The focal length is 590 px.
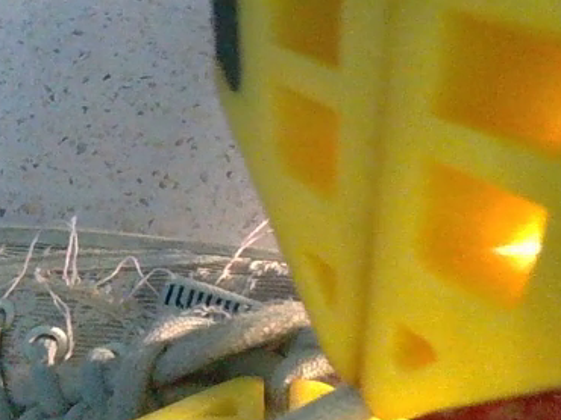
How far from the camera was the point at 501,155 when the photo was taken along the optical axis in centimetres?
3.8

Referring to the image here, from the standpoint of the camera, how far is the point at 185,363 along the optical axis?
9.3cm

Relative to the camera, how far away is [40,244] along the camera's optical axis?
138 millimetres

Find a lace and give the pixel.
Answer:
[216, 344]

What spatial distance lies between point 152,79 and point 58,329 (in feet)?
0.348

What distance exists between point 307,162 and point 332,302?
0.015 m

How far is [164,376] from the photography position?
0.094 metres

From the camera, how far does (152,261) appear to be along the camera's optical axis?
133 mm

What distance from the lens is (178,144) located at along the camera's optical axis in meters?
0.193

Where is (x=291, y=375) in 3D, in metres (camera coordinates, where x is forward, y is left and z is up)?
(0.088, -0.002, -0.024)

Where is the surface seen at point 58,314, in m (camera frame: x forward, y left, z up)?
(0.126, 0.048, -0.023)

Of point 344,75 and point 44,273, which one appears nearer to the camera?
point 344,75

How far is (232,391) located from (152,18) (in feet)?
0.534

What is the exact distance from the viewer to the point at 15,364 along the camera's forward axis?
12.2cm

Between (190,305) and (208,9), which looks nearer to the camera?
(190,305)

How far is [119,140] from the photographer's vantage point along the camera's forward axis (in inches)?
7.67

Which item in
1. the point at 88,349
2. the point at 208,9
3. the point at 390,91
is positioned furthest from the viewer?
the point at 208,9

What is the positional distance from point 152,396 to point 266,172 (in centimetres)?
5.1
